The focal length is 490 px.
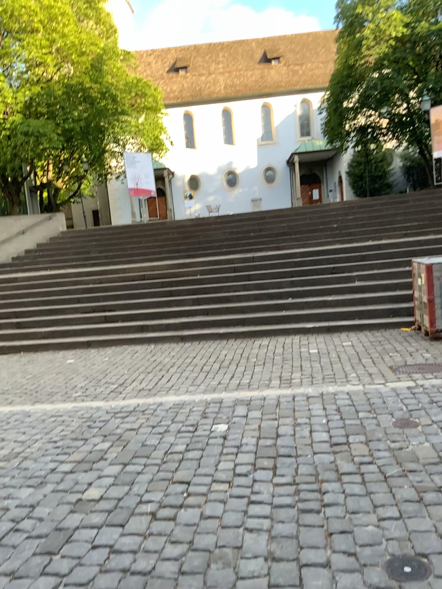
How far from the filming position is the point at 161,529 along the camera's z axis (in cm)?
244

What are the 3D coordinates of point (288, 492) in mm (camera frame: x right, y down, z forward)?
(378, 1141, 2729)

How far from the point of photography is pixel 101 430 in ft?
13.7

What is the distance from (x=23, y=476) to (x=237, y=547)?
178cm

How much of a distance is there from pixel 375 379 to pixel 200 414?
1.78 metres

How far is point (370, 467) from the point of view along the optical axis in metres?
2.97

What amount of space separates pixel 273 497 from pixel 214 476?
47 cm

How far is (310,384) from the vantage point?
4.91m

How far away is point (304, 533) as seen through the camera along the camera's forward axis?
7.51ft

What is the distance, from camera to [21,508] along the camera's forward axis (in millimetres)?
2826

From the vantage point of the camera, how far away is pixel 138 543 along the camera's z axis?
7.70 feet

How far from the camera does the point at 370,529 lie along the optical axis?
227 cm

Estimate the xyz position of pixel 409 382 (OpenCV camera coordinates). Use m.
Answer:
(1.81, 0.90, 4.66)

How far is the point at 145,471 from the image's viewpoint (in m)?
3.19

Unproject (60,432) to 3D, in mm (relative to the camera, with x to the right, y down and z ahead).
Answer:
(-1375, 1241, 4199)
